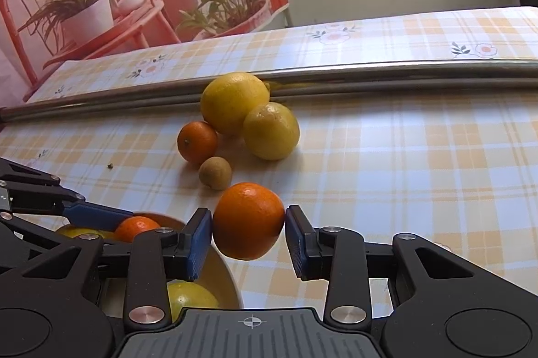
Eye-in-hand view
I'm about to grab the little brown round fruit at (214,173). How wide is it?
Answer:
about 27 mm
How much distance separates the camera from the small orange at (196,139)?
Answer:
about 295 mm
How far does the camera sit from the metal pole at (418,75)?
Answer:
about 281 mm
